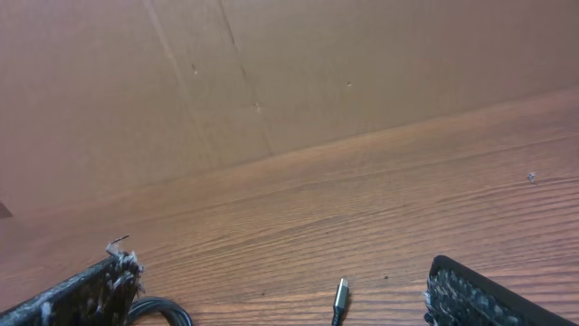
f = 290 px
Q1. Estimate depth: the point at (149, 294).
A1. 38.3 cm.

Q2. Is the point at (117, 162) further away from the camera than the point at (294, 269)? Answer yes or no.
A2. Yes.

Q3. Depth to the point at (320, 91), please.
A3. 59.1 cm.

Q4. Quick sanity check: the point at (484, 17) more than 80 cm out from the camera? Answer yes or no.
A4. No.

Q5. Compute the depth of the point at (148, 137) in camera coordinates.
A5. 68.4 cm.

